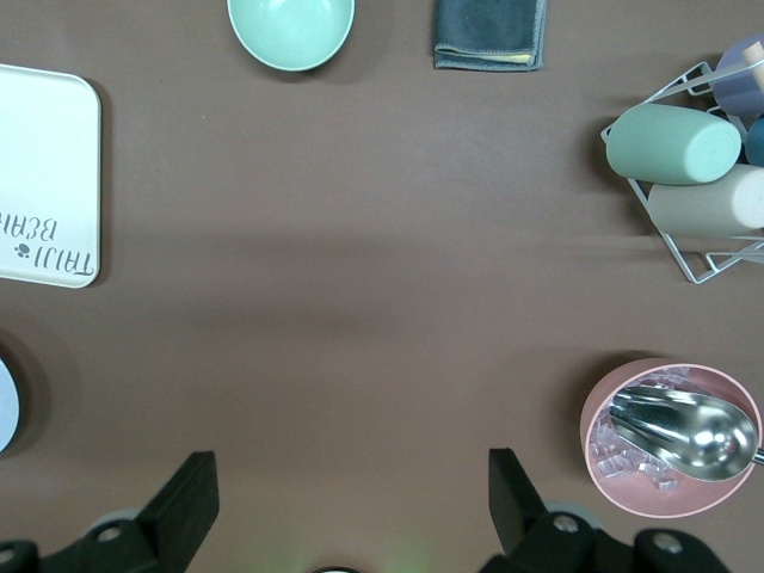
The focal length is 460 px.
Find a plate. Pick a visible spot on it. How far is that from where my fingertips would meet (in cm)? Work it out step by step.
Where the fingertips would meet: at (354, 456), depth: about 16.4 cm
Plate: at (49, 108), depth: about 56.6 cm
Forward = object depth - fingertip depth = 56.6 - 16.4 = 40.2 cm
Right of the fingertips: about -40.4 cm
Down from the fingertips: about -28.3 cm
Straight-line distance = sqrt(forward^2 + right^2 + down^2) = sqrt(40.2^2 + (-40.4)^2 + (-28.3)^2) = 63.6 cm
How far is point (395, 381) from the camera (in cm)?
62.4
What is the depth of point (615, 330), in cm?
59.5
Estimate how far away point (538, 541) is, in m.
0.10
